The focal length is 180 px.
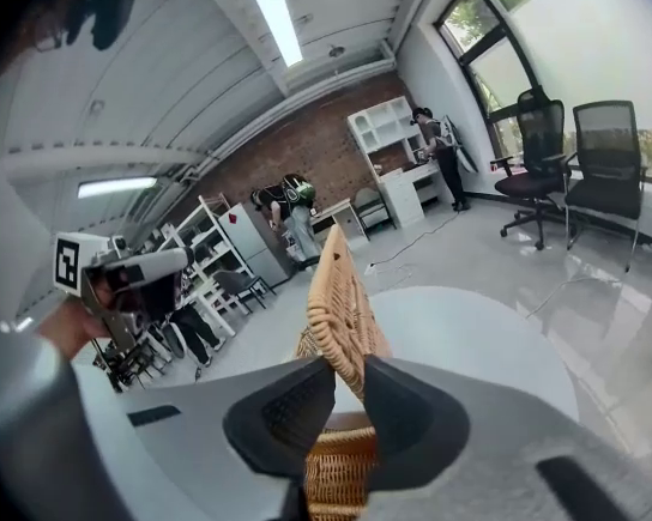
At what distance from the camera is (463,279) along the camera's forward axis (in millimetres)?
1145

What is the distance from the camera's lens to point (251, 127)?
250.6 centimetres

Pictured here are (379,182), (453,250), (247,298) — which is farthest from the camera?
(247,298)

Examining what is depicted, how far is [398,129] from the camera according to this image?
8.128ft

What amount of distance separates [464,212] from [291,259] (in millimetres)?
3146

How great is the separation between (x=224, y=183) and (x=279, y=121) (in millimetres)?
1569

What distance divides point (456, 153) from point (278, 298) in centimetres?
332.8

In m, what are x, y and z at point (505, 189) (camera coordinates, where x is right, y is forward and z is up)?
(1.391, 0.986, 0.587)

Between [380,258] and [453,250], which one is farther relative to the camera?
[380,258]

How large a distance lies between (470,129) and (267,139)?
3209mm

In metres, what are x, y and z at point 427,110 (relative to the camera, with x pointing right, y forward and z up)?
(1.383, 1.944, 2.189)

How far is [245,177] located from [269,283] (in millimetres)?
2050

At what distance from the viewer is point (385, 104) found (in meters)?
2.332

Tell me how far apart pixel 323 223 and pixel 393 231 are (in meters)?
1.265

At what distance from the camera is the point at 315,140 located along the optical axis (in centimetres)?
288.9

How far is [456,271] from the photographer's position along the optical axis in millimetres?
1261

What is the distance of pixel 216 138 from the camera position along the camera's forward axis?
9.225 ft

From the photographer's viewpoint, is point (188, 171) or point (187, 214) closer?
point (188, 171)

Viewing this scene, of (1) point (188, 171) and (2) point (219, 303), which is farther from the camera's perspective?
(2) point (219, 303)

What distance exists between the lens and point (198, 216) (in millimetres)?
3092

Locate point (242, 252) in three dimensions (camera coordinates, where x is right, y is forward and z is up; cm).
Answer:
(-146.7, 309.2, 15.4)

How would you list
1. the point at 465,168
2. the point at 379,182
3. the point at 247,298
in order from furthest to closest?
the point at 247,298, the point at 379,182, the point at 465,168

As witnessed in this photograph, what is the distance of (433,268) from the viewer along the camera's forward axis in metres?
1.460
